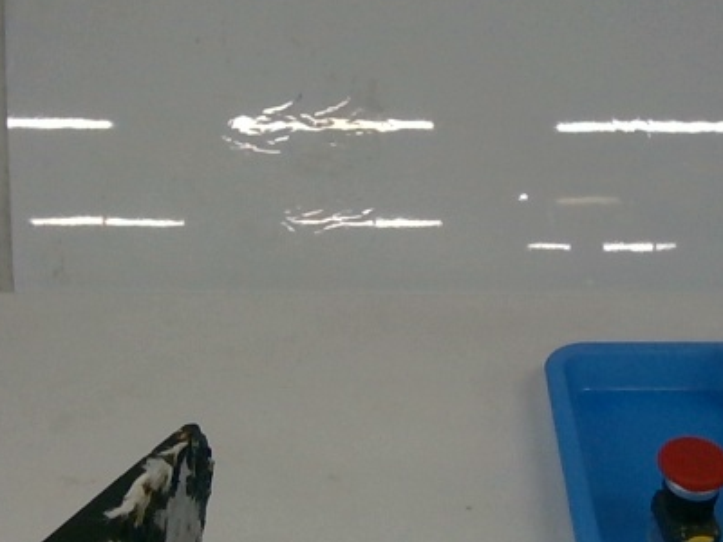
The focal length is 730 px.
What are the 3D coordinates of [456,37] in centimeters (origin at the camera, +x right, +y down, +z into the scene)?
(8.8, -21.8, 67.6)

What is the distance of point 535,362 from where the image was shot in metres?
0.576

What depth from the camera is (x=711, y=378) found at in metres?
0.515

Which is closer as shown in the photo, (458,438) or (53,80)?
(458,438)

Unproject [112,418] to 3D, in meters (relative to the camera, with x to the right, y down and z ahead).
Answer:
(-0.181, 0.108, 0.559)

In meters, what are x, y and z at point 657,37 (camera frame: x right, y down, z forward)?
(0.272, -0.218, 0.651)

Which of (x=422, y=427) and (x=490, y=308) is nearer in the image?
(x=422, y=427)

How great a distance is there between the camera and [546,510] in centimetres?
43.5

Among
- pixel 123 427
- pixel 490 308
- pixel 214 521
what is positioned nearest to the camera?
pixel 214 521

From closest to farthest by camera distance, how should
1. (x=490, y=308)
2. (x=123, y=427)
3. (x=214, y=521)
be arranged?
(x=214, y=521) → (x=123, y=427) → (x=490, y=308)

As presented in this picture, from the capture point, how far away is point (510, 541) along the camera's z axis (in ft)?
1.370

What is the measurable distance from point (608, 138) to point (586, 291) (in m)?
0.147

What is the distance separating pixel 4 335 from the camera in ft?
2.204

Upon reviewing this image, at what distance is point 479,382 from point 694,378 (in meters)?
0.161

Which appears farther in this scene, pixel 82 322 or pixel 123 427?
pixel 82 322

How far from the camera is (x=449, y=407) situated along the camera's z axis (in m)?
0.534

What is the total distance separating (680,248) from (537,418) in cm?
26.9

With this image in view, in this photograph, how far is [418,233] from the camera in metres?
0.700

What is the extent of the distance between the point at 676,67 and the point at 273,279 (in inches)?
16.94

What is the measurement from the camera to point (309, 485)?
0.479 metres

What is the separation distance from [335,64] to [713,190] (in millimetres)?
376

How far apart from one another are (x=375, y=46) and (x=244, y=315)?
27.7 cm

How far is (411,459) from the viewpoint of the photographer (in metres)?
0.489
